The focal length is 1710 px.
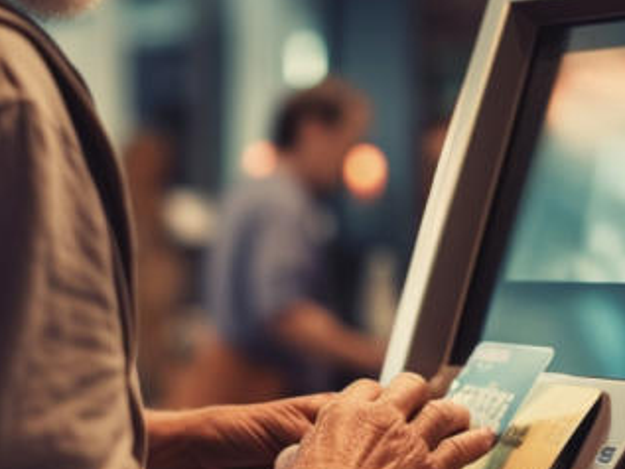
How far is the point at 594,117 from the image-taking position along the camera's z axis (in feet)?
5.44

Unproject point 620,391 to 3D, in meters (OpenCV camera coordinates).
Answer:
(0.27, 0.14, 1.49)

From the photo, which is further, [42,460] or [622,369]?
[622,369]

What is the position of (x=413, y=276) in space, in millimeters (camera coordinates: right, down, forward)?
(101, 42, 1701)

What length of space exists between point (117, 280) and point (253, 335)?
3.65 meters

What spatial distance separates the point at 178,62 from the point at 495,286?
11282 mm

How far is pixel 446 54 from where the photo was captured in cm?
771

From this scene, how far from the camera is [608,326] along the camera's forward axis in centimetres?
156

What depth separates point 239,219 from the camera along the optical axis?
4.79 metres

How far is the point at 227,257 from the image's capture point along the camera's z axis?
15.8 ft

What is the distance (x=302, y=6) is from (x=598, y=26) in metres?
9.18

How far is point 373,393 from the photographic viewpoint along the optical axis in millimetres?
1366

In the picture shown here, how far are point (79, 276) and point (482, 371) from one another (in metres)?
0.64

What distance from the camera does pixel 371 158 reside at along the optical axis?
763 centimetres

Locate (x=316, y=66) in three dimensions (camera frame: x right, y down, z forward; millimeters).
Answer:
(26, -970, 9874)

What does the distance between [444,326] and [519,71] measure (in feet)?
0.87

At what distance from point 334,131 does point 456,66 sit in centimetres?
297

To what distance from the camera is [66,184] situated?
1034 mm

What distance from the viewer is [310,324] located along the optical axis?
466 cm
